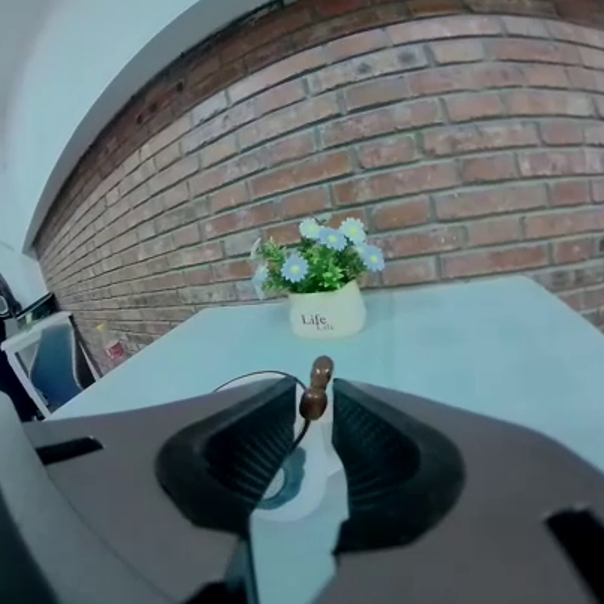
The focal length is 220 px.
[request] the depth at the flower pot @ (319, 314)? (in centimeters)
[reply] Roughly 32.5 cm from the viewpoint.
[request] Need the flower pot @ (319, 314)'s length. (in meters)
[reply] Around 0.116 m, longest side.
